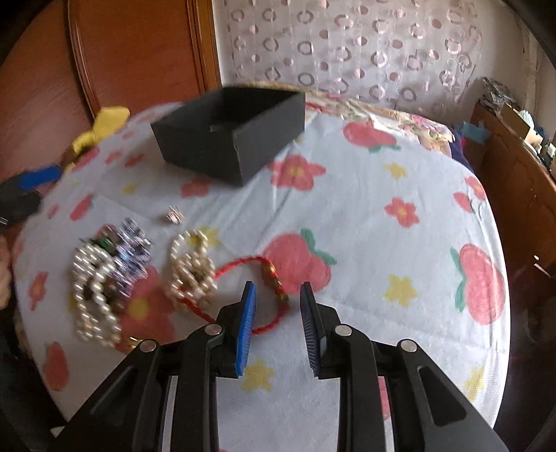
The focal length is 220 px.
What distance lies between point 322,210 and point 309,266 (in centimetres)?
5.3

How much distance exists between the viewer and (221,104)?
0.27 meters

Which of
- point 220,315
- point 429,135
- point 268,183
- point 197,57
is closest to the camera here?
point 220,315

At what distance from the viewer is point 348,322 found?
11.6 centimetres

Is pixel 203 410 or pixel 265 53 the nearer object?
pixel 203 410

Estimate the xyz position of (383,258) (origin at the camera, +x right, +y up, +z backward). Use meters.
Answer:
(0.077, -0.023, -0.143)

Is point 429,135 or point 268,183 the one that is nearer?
point 268,183

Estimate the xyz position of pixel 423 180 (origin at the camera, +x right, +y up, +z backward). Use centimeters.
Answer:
(16.4, 5.3, -20.1)

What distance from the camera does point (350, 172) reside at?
0.20 meters

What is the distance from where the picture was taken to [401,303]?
121 mm

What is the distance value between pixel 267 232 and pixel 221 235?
3.5 centimetres

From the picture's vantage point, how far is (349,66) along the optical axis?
141.1 centimetres

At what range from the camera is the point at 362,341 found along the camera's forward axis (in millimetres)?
68

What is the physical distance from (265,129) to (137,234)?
0.14 m

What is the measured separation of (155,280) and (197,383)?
0.360ft

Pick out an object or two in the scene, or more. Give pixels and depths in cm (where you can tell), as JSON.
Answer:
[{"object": "sparkly brooch", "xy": [133, 248], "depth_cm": 13.4}, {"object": "bedspread", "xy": [385, 244], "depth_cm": 15.0}, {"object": "small ring", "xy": [174, 217]}, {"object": "wooden headboard", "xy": [131, 50]}, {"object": "beige bead bracelet", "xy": [189, 265]}, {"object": "red cord bracelet", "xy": [269, 279]}]

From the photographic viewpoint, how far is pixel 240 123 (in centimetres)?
27.6

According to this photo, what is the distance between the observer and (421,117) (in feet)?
3.09
